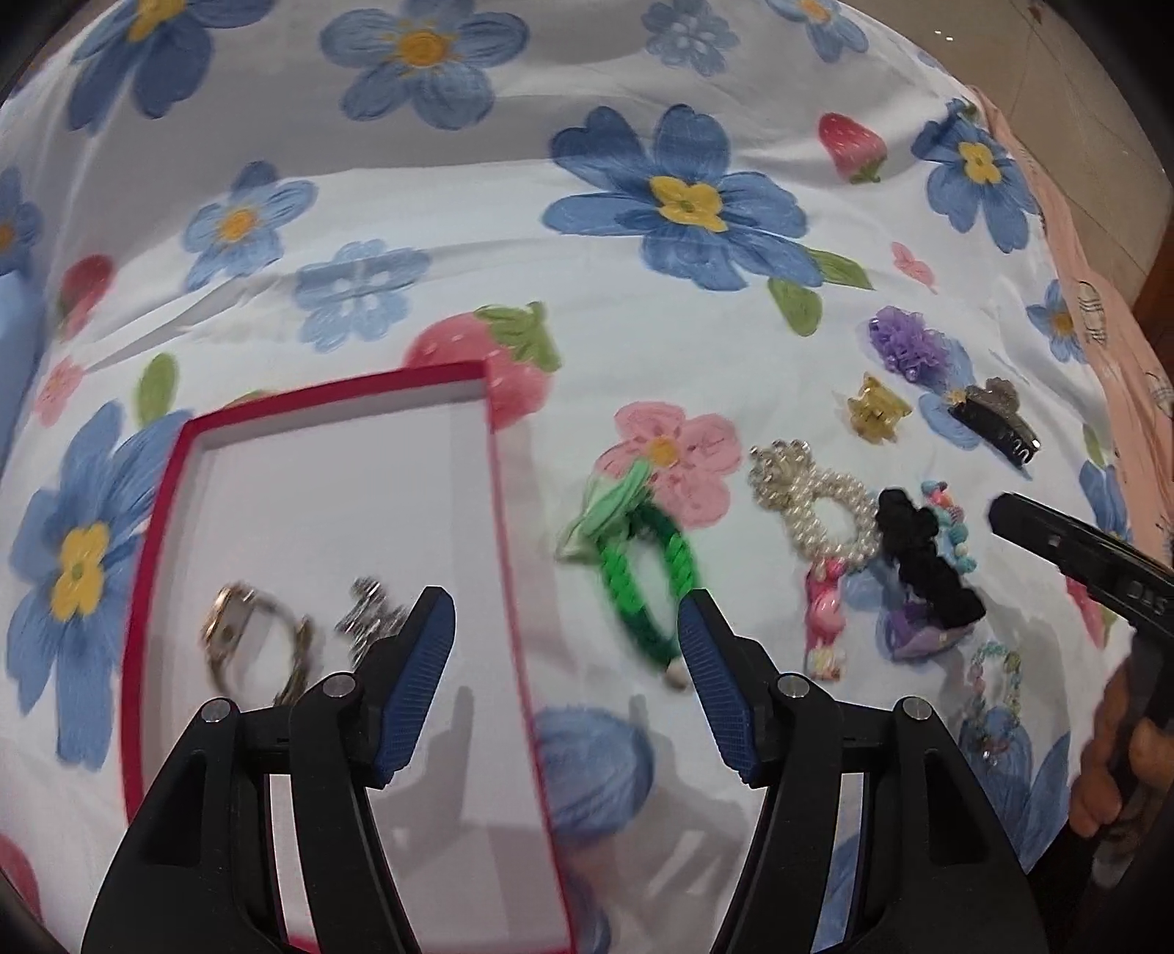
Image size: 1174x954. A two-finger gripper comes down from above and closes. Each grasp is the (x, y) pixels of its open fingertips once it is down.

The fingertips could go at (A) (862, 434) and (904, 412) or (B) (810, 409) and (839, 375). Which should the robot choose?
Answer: A

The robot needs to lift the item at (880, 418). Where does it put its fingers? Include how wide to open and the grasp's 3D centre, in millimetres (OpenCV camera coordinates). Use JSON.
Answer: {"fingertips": [[834, 379], [912, 448]], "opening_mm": 72, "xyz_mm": [203, -46, 246]}

